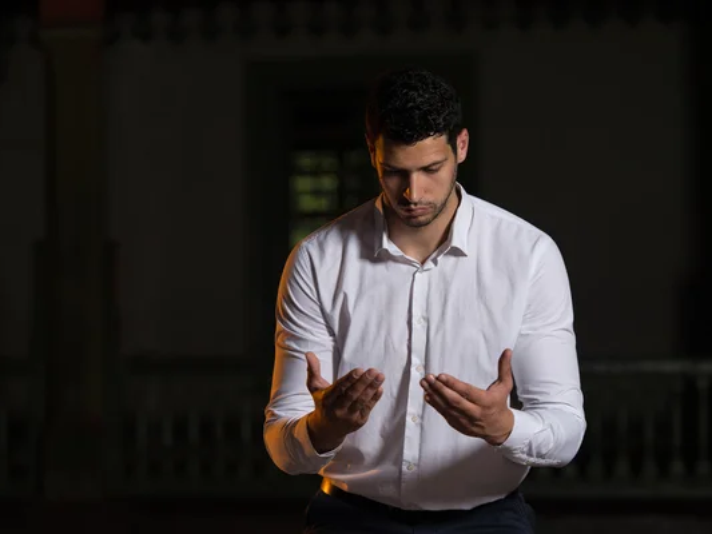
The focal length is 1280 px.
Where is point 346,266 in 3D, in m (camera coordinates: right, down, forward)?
(-0.02, 0.00, 3.00)

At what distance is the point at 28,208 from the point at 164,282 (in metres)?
1.27

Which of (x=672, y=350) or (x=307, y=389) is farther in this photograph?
(x=672, y=350)

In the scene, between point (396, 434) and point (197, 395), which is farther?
point (197, 395)

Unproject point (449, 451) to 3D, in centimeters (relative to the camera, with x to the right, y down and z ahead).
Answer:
(21, 42, 292)

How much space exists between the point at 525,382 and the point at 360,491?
46cm

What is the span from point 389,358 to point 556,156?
22.8 ft

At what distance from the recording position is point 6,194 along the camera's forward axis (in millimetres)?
10176

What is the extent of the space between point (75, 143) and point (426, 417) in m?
5.31

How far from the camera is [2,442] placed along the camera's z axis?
25.5ft

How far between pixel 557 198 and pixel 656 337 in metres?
1.28

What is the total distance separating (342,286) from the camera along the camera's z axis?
2986 mm

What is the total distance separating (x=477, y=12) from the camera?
816 cm

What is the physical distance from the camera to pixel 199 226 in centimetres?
994

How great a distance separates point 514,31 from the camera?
31.9 feet

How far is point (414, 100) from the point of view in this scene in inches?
108

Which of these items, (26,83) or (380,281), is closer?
(380,281)

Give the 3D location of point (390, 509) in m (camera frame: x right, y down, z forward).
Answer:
(0.08, 0.56, 2.94)

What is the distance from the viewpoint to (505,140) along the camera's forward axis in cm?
969

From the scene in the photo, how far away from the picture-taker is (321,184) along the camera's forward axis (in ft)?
32.5

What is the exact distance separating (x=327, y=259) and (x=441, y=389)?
2.21 feet
